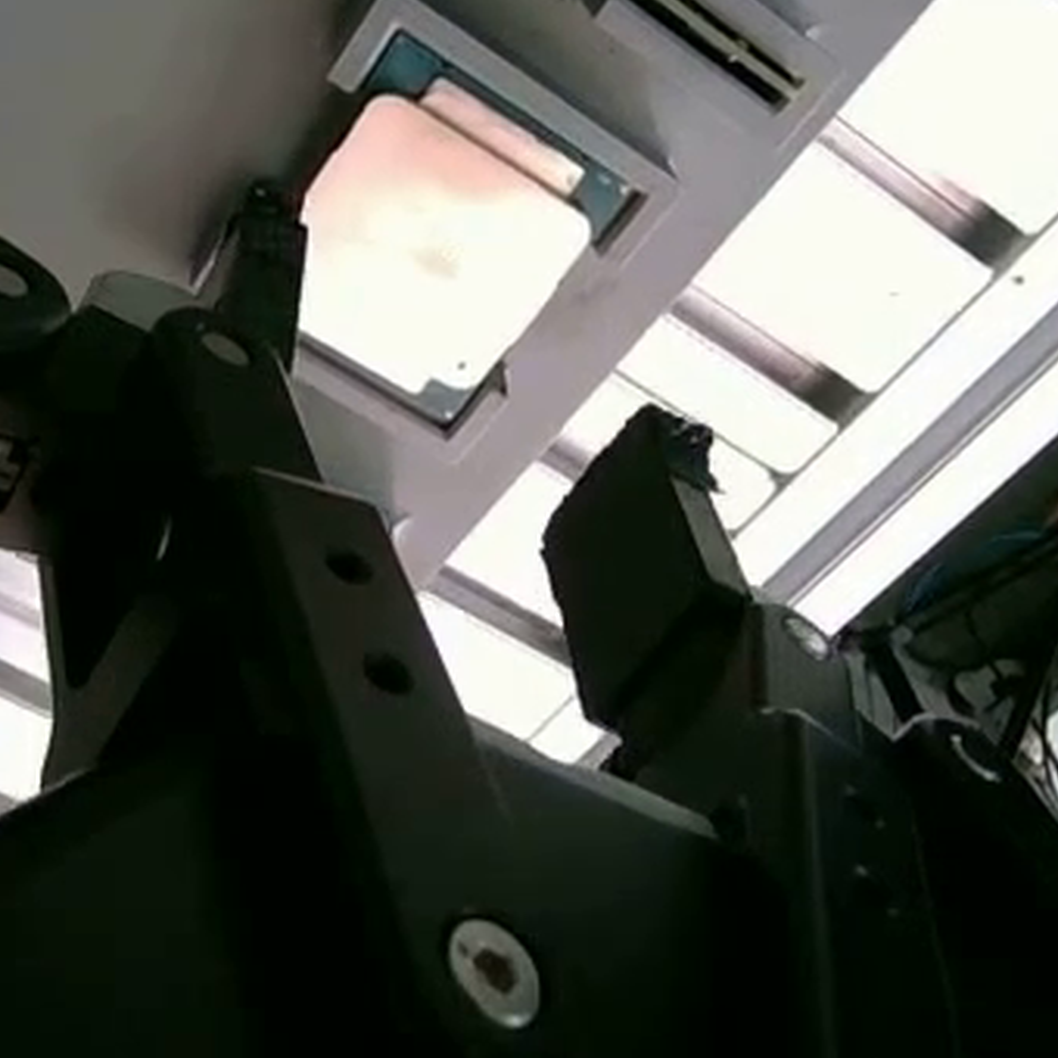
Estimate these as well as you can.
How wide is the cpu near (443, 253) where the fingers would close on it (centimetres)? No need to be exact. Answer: 4
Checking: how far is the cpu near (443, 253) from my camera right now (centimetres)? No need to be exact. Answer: 20
